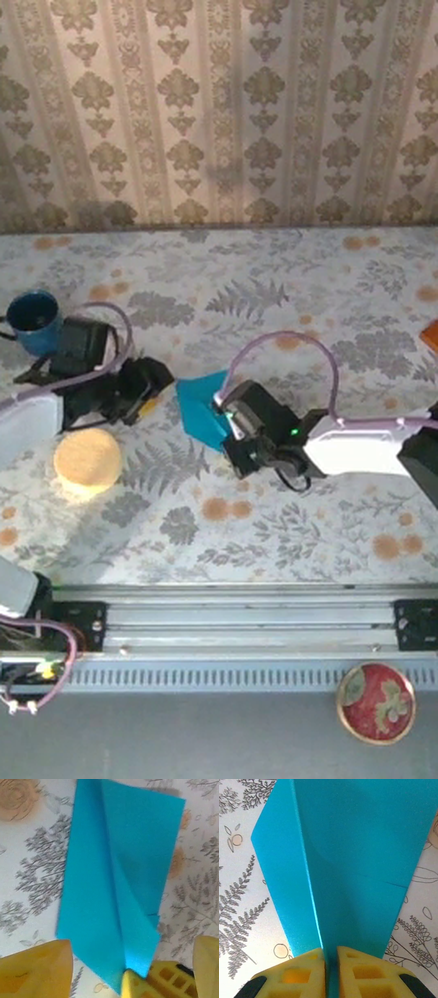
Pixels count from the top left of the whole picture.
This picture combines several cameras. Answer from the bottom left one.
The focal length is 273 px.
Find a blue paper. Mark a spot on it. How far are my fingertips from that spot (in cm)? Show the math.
Where the fingertips would meet: at (133, 951), depth ≈ 9.4 cm
Blue paper: at (111, 865), depth ≈ 18.5 cm
Ahead = object depth - fingertip depth = 18.5 - 9.4 = 9.1 cm
Right of the fingertips ≈ -1.3 cm
Down from the fingertips ≈ -2.5 cm
Distance = sqrt(ahead^2 + right^2 + down^2) = sqrt(9.1^2 + (-1.3)^2 + (-2.5)^2) = 9.5 cm
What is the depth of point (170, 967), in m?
0.222
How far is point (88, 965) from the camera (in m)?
0.192
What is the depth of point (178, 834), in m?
0.231
